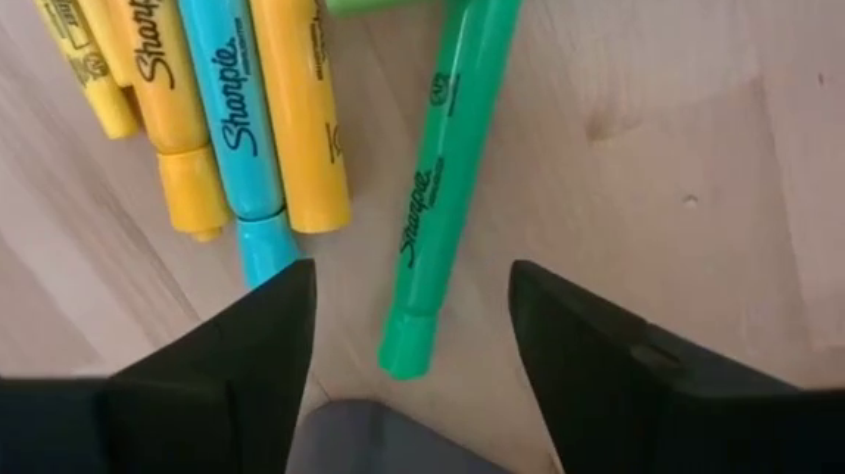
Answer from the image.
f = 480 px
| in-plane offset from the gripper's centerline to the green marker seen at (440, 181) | 8 mm right and 17 mm up. |
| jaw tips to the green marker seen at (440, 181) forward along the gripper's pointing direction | 27 mm. |
